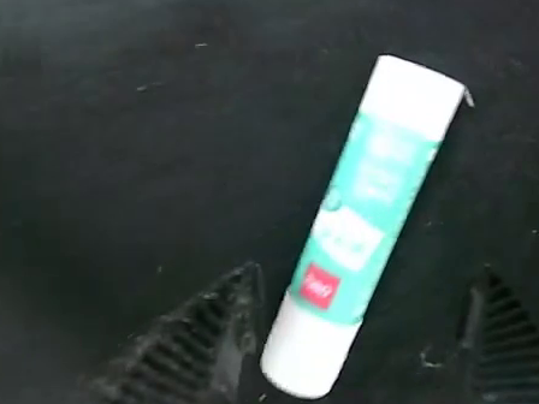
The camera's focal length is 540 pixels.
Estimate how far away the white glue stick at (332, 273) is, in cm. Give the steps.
Real size ≈ 8.7 cm
Opposite edges: (280, 389), (425, 68)
Size in pixels = √((425 − 280)² + (389 − 68)²) = 352 px
Distance from the camera = focal length × real size / size in pixels = 540 × 8.7 / 352 = 13.3 cm
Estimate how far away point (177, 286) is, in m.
0.150
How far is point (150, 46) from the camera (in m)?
0.132
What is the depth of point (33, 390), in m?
0.156
